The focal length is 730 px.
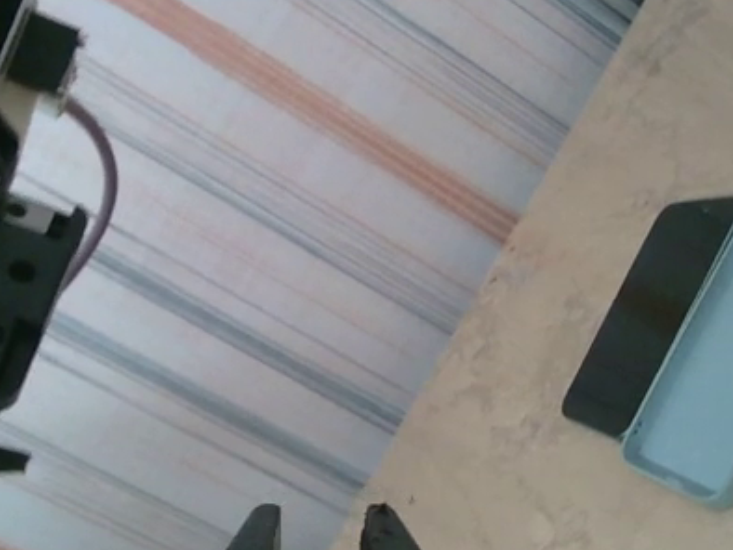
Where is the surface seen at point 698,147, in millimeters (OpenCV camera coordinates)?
(213, -82, 487)

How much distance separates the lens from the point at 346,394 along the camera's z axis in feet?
2.386

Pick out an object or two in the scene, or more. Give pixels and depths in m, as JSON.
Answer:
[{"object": "bare phone", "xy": [652, 337], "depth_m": 0.411}]

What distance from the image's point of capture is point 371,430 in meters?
0.735

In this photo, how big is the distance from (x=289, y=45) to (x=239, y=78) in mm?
57

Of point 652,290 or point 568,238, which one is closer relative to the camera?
point 652,290

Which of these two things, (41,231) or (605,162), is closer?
(41,231)

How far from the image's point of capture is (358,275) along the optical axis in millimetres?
720

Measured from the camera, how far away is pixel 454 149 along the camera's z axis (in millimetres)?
731

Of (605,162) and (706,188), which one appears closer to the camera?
(706,188)

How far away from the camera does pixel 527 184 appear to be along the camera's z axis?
750 mm

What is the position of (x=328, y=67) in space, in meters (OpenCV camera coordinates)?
(-0.037, -0.196, 0.697)

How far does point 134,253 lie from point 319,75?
241mm

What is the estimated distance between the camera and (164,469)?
694 mm

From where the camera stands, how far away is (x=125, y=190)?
0.665 metres

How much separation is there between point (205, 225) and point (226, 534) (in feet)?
1.003

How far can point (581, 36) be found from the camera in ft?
2.455

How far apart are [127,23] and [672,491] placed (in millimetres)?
574
